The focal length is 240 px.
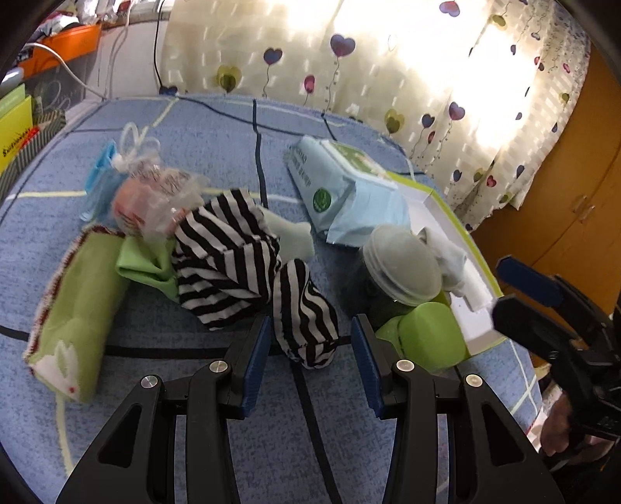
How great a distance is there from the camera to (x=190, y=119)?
309 mm

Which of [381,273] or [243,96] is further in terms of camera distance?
[243,96]

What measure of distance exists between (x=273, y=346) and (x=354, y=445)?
92 millimetres

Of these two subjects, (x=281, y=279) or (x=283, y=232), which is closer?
(x=281, y=279)

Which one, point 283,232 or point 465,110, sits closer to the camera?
point 283,232

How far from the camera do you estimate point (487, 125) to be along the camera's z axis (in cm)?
55.0

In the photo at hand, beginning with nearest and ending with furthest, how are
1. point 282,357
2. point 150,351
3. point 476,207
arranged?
point 150,351, point 282,357, point 476,207

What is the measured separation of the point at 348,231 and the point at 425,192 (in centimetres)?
27.3

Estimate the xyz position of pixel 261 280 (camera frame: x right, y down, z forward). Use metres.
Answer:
(-0.025, 0.011, 0.124)

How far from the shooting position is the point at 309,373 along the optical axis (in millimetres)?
149

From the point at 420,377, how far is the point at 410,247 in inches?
5.04

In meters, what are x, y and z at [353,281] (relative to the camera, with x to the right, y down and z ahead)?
(0.036, 0.017, 0.185)

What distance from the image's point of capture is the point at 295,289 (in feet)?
0.43

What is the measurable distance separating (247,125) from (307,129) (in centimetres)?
12.7

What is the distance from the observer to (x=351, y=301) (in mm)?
195

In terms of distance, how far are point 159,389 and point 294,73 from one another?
0.60 meters

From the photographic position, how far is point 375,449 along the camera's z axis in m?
0.12

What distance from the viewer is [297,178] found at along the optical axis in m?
0.27

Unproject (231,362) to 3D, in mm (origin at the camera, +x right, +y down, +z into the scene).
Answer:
(-29, 39, 81)

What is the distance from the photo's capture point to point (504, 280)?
12.4 centimetres

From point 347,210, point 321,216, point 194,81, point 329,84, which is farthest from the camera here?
point 329,84

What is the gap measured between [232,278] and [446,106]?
0.85m

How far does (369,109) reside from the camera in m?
0.54
